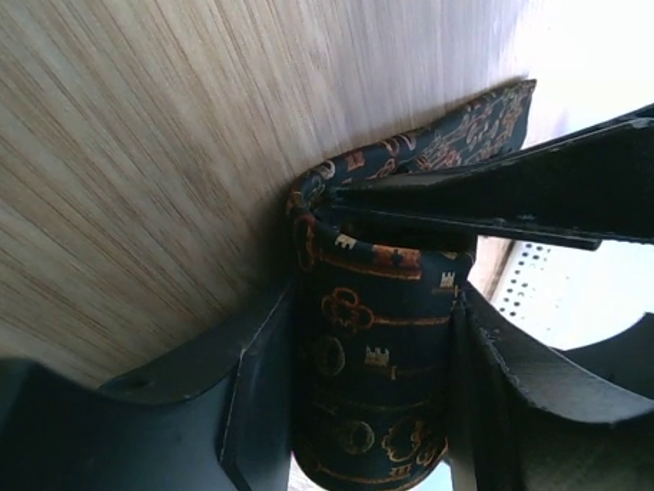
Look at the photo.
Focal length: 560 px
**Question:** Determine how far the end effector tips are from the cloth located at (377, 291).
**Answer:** 4 cm

